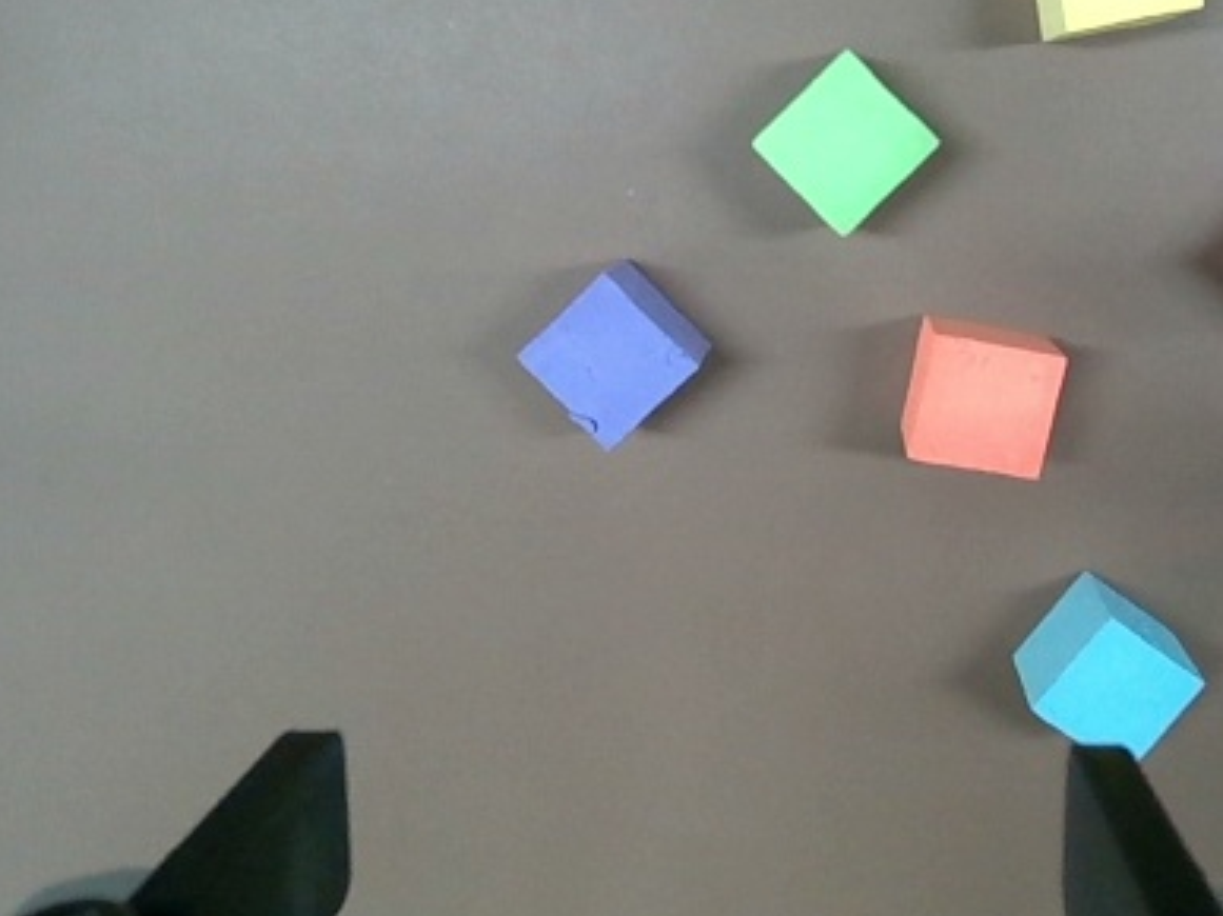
[request] Which direction, right or left, must x grow across the image so that the purple block near [624, 349] gets a smaller x than the green block near [848, 143]?
[reply] Right
[request] To crop this photo so the purple block near [624, 349] stays in but the red block near [987, 380] is cut off, which side should I trim from, left or right?
[reply] Right
[request] Would tapping the red block near [987, 380] from the right move it closer to the middle of the image?
[reply] Yes
